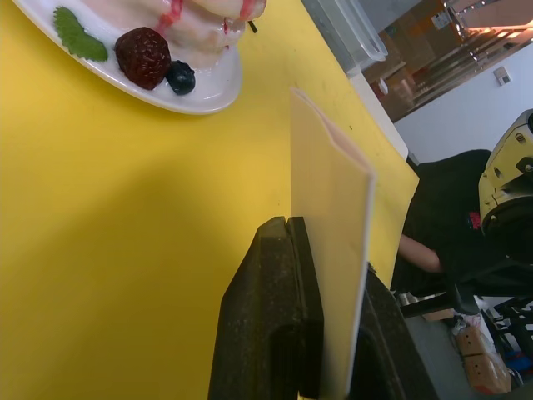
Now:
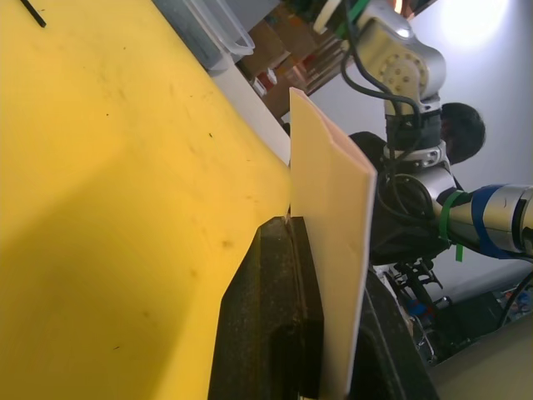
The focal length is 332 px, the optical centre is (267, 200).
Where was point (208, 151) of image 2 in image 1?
hidden
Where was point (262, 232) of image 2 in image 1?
on the gripper
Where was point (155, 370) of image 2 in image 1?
hidden
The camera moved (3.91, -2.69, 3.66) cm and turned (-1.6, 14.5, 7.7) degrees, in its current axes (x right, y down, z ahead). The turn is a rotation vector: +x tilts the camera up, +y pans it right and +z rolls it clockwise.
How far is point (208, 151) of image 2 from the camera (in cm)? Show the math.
Match in image 1: hidden, so can't triangulate
Depth ≈ 27.8 cm
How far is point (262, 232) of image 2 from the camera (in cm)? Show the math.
Match in image 1: it moves with the camera, so can't triangulate
Depth ≈ 7.5 cm
